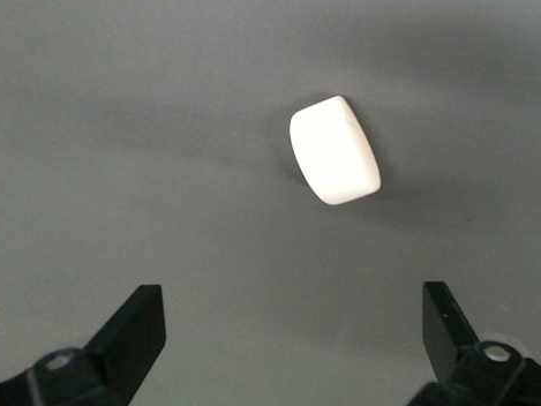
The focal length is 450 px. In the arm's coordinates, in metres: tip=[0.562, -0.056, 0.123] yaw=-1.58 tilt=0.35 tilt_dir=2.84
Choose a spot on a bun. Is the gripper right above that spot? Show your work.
Bun: pixel (333, 151)
Where the gripper would land: (322, 182)
Offset right in the picture ~ 0.006 m
Offset up in the picture ~ 0.016 m
Picture right, in the arm's axes = (cos(yaw), sin(yaw)) = (cos(-1.58), sin(-1.58)) = (-0.009, -1.000)
Picture up, in the arm's axes = (-sin(yaw), cos(yaw)) = (1.000, -0.009)
Move = offset right * picture right + offset up * picture up = 0.006 * (-0.009, -1.000) + 0.016 * (1.000, -0.009) = (0.016, -0.006) m
New position = tip + move = (0.562, -0.056) + (0.016, -0.006) = (0.578, -0.062) m
Distance to move = sqrt(0.016**2 + (-0.006)**2) = 0.017 m
Lined up (within 0.02 m)? 0.017 < 0.02, so yes
